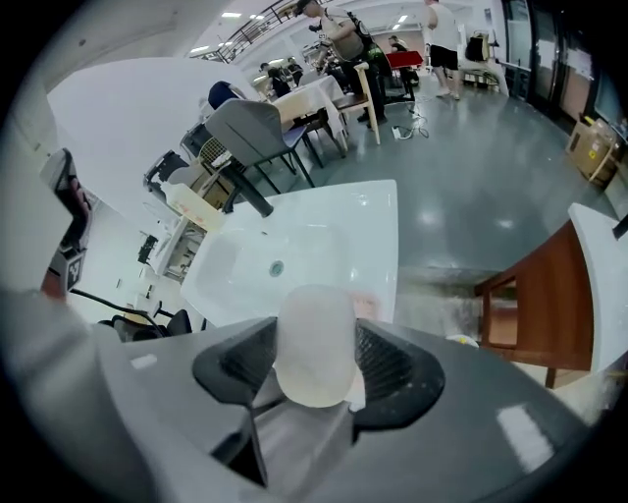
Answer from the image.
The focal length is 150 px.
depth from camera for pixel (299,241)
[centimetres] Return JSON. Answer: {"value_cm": 34.5}
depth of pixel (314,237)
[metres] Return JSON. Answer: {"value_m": 0.327}
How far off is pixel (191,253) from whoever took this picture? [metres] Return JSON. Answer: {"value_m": 1.107}
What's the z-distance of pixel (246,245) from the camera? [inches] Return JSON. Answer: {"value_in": 17.0}
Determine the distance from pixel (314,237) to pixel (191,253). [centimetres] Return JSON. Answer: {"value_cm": 137.8}
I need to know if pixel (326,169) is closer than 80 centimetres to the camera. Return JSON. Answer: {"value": false}
